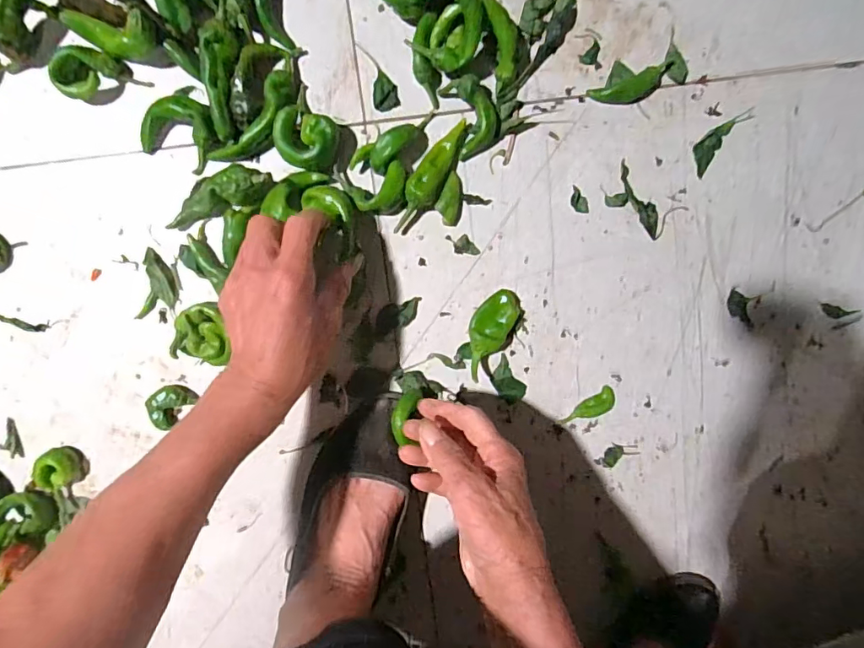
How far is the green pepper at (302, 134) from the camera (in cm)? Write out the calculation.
Opposite edges: (295, 104), (295, 167)
Real size: about 5.0 cm
Apparent size = 167 - 104 = 63 px
Focal length: about 500 px
Distance = focal length * real size / apparent size = 500 * 5.0 / 63 = 39.7 cm
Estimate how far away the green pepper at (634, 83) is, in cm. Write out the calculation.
Opposite edges: (585, 95), (672, 64)
Real size: about 7.8 cm
Apparent size = sqrt((672 - 585)^2 + (95 - 64)^2) = 92 px
Distance = focal length * real size / apparent size = 500 * 7.8 / 92 = 42.4 cm
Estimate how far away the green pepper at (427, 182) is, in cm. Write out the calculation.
Opposite edges: (462, 119), (399, 232)
Real size: about 10.9 cm
Apparent size = sqrt((462 - 399)^2 + (232 - 119)^2) = 129 px
Distance = focal length * real size / apparent size = 500 * 10.9 / 129 = 42.2 cm
